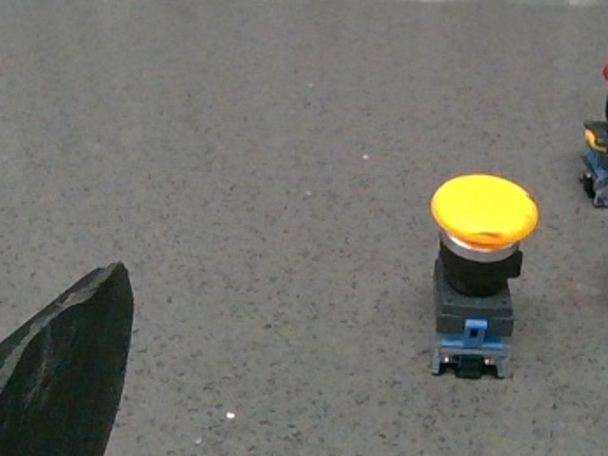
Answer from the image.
### What's the straight-line gap from fingertip to the yellow button at (484, 267)?
Options: 1.21 meters | 0.61 meters | 0.16 meters | 0.31 meters
0.16 meters

